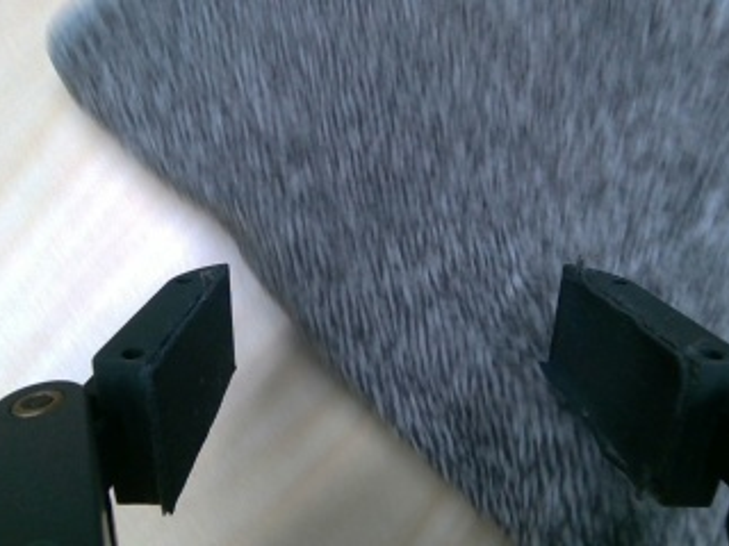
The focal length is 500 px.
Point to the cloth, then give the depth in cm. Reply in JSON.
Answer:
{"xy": [463, 171], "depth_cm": 12.6}

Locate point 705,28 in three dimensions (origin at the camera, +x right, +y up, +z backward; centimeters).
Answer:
(9.1, 6.6, -13.3)

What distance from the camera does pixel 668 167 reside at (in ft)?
0.41

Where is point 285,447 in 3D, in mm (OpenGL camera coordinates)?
(-18, -41, -114)

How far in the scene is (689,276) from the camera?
116 millimetres

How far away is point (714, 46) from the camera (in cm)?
13.2

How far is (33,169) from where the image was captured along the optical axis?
13.3 cm

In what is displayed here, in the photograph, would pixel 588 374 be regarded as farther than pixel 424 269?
No

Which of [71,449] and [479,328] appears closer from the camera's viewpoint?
[71,449]

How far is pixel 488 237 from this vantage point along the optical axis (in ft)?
0.40

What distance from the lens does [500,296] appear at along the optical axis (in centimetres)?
11.6

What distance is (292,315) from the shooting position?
4.76 inches

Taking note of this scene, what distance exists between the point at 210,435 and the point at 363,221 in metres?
0.06

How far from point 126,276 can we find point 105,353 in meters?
0.07

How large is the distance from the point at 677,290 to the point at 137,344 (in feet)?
0.37

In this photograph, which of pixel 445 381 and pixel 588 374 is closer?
pixel 588 374

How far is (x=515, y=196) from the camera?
12.3 cm

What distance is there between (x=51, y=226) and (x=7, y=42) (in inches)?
2.46
